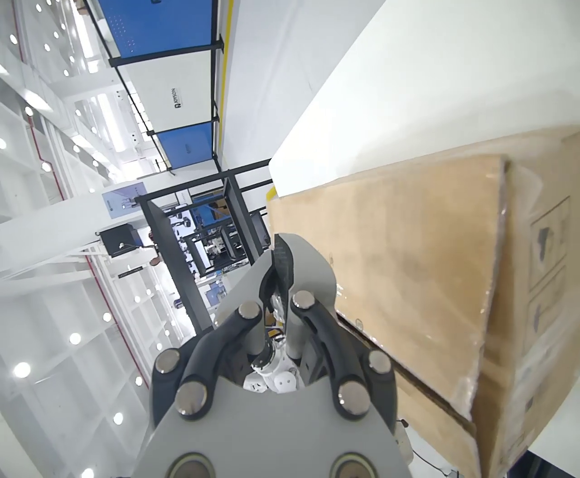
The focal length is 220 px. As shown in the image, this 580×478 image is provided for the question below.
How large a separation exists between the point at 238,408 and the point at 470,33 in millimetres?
323

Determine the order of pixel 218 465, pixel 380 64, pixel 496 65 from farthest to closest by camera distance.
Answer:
pixel 380 64
pixel 496 65
pixel 218 465

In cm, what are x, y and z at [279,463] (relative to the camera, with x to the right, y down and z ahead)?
(-0.1, 5.9, 5.8)

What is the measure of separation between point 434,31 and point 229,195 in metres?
0.994

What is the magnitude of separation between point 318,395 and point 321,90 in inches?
17.34

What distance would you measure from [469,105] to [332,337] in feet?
0.891

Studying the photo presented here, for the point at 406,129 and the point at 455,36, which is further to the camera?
the point at 406,129

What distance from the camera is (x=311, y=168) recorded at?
500 millimetres

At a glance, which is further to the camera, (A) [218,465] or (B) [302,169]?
(B) [302,169]

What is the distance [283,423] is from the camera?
6.1cm

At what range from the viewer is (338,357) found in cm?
6.7

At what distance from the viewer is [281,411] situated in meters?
0.062

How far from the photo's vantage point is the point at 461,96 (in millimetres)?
203

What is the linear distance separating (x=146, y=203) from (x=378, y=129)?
76.3cm

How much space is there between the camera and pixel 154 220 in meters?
0.776

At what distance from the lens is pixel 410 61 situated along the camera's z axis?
0.757 feet

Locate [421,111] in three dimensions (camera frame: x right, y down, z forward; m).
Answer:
(0.162, -0.155, 0.243)

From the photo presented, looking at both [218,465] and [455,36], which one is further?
[455,36]

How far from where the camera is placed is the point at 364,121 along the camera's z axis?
0.322m

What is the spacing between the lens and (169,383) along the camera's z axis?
0.065 m

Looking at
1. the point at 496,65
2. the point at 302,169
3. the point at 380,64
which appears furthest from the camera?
the point at 302,169

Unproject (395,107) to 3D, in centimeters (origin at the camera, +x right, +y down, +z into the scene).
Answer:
(14.4, -17.5, 27.0)

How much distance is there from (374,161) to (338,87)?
0.134m
